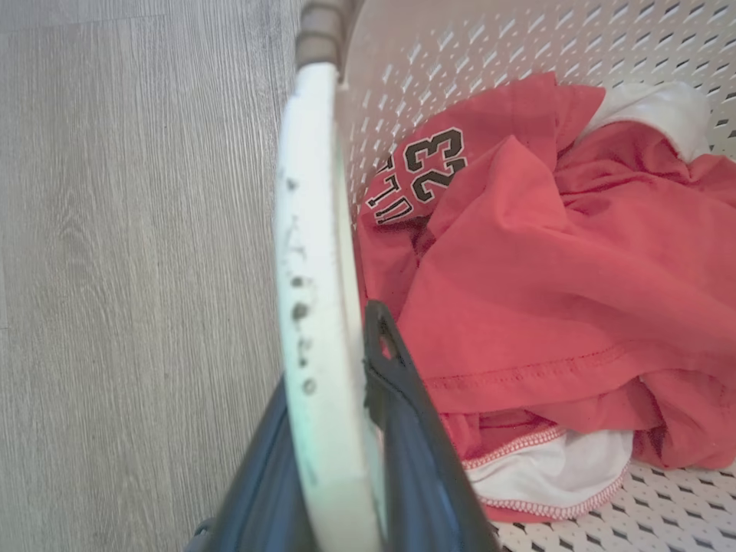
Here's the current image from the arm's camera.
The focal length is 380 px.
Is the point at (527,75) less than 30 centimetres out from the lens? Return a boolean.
True
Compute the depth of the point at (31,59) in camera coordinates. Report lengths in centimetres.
37.2 centimetres.
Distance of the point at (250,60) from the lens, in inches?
15.7 inches.
